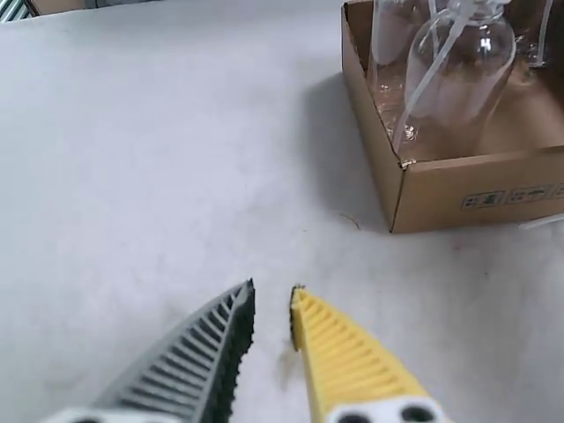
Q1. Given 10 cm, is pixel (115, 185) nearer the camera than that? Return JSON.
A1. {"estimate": false}

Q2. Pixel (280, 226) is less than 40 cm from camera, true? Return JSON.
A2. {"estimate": true}

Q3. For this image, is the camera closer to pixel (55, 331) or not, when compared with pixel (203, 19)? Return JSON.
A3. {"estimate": true}

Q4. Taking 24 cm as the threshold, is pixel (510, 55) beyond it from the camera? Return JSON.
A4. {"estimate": false}

